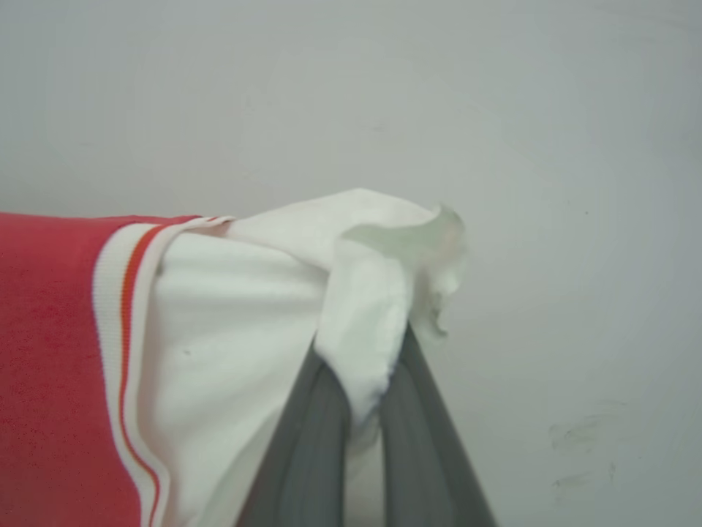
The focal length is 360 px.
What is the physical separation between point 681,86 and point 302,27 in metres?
0.317

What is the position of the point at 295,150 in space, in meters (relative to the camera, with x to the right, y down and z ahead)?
(-0.051, -0.102, 0.323)

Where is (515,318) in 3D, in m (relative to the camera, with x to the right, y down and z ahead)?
(0.156, 0.052, 0.336)

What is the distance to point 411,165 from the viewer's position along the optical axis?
1.058 ft

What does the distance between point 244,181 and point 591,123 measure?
0.309 m

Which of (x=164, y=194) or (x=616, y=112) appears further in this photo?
(x=164, y=194)

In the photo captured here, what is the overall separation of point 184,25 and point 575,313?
0.425m

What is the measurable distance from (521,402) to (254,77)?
1.294ft

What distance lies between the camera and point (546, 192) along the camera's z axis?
30.7cm

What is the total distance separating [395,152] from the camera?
1.045ft

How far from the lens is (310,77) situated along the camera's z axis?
0.298 m

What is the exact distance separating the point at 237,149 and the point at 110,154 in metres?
0.119

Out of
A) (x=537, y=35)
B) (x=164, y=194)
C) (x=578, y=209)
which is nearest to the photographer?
(x=537, y=35)

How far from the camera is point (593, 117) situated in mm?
289

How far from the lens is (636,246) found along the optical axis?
306 mm

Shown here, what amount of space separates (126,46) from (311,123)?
0.164 meters

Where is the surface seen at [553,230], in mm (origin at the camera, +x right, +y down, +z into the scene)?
(182, -30, 314)

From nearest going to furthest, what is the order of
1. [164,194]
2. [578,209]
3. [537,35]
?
[537,35]
[578,209]
[164,194]

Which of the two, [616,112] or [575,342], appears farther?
[575,342]

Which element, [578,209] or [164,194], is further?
[164,194]

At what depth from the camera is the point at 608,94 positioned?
28.3 centimetres

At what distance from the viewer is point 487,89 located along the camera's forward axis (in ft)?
0.956

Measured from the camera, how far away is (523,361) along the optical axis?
1.131ft
